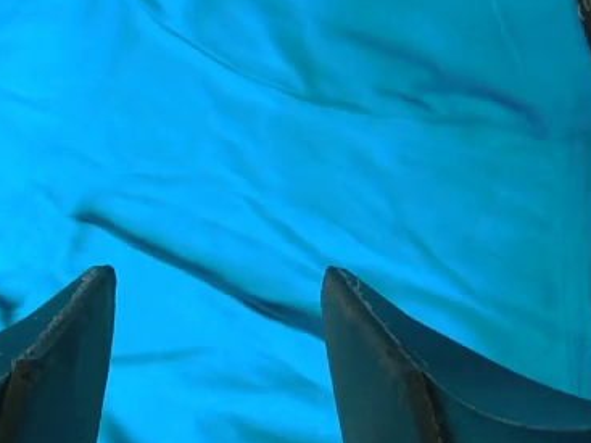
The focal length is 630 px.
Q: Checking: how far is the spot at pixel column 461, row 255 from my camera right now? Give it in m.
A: 0.223 m
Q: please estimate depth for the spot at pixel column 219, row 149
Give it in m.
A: 0.239 m
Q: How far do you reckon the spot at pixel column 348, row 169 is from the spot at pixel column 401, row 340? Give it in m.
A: 0.131 m
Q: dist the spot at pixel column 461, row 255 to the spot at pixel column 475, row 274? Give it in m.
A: 0.008 m
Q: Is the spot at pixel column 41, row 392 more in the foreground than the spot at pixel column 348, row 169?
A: Yes
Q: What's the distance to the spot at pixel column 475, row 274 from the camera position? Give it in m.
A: 0.224 m
